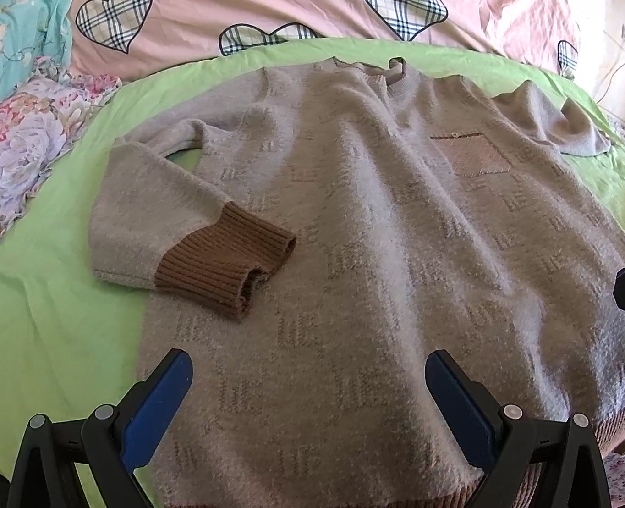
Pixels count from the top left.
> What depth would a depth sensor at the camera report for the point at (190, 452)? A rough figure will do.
109 mm.
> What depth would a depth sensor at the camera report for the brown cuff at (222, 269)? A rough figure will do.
160 mm.
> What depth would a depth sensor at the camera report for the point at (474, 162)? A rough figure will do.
264 mm.
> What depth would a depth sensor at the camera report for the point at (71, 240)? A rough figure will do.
217 mm.
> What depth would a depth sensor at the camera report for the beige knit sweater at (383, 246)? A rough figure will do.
168 mm.
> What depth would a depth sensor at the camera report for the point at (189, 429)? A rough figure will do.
116 mm.
